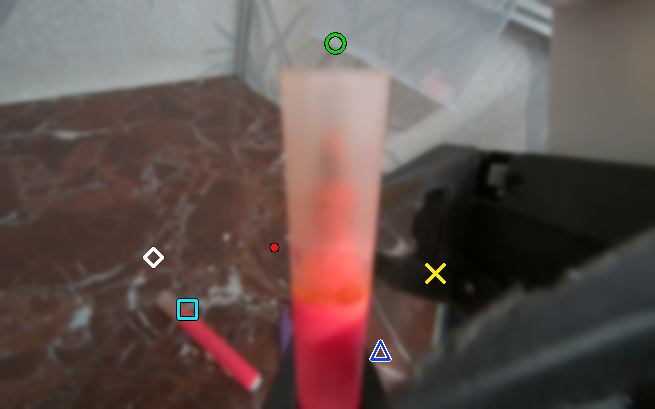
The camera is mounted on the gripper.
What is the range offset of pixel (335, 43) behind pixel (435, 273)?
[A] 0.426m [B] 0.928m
A

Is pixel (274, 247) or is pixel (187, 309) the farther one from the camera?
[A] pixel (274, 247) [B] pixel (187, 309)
A

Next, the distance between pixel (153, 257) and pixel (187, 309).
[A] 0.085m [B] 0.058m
A

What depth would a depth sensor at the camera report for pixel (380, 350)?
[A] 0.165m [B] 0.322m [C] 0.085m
B

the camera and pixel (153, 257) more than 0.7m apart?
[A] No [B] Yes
A

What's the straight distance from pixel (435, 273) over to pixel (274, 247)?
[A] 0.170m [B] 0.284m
B

